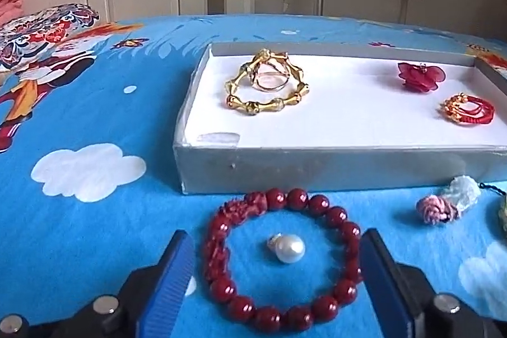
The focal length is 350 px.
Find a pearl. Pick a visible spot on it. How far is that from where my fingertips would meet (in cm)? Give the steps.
Where the fingertips would meet: at (276, 242), depth ≈ 13.1 cm
Pearl: at (288, 246), depth ≈ 15.0 cm
Forward = object depth - fingertip depth = 15.0 - 13.1 = 1.9 cm
Right of the fingertips ≈ 0.6 cm
Down from the fingertips ≈ 0.7 cm
Total distance = sqrt(forward^2 + right^2 + down^2) = sqrt(1.9^2 + 0.6^2 + 0.7^2) = 2.1 cm
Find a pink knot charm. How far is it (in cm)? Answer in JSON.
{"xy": [435, 208], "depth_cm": 16.2}
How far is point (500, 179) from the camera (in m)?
0.203
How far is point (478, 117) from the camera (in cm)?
25.9
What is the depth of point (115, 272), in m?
0.143
